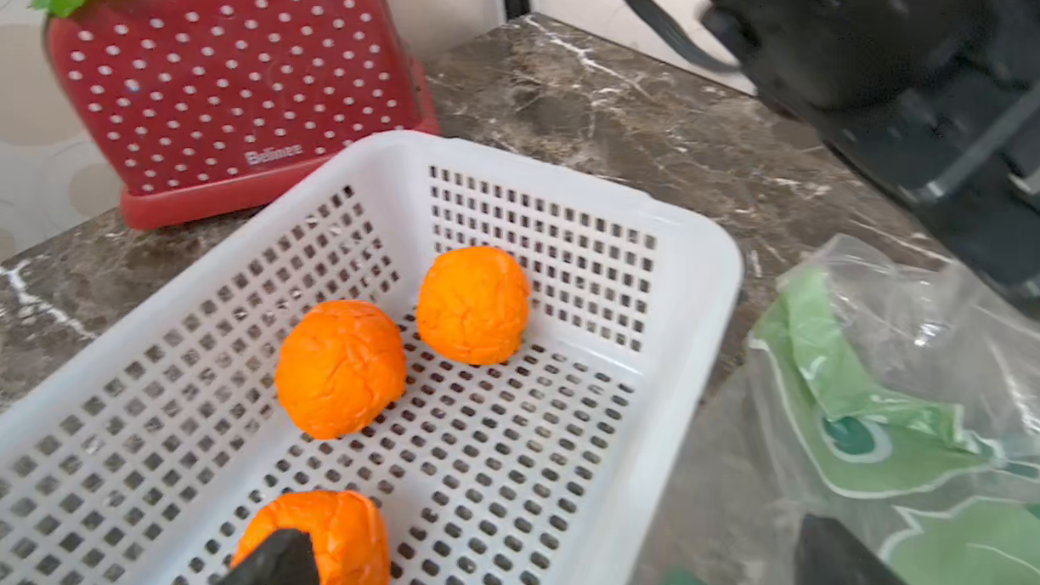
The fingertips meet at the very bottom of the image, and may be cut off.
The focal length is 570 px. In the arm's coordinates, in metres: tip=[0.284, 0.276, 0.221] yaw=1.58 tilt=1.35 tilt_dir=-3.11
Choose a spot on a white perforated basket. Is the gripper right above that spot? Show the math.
White perforated basket: at (703, 285)
Going straight down, the gripper lands: below the image
Offset right in the image ≈ 0.067 m
Offset up in the image ≈ 0.172 m
Image right, in the arm's axes = (cos(yaw), sin(yaw)) = (cos(1.58), sin(1.58)) = (-0.009, 1.000)
Image up, in the arm's axes = (-sin(yaw), cos(yaw)) = (-1.000, -0.009)
Move = offset right · image right + offset up · image up = 0.067 · (-0.009, 1.000) + 0.172 · (-1.000, -0.009) = (-0.173, 0.065) m
Target = tip + move = (0.284, 0.276) + (-0.173, 0.065) = (0.111, 0.341) m
Length of the move = √((-0.173)² + 0.065²) = 0.185 m
Lined up (within 0.02 m)? 0.185 ≥ 0.02, so no
